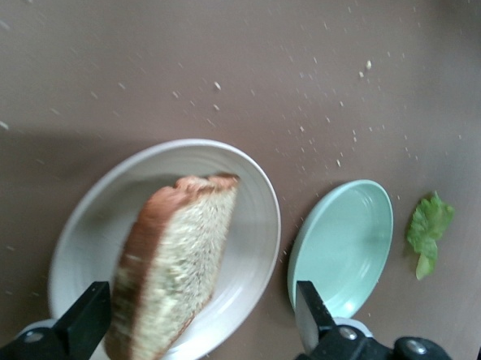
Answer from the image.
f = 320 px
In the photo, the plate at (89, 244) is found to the left of the gripper.
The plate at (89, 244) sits 0.226 meters from the camera.
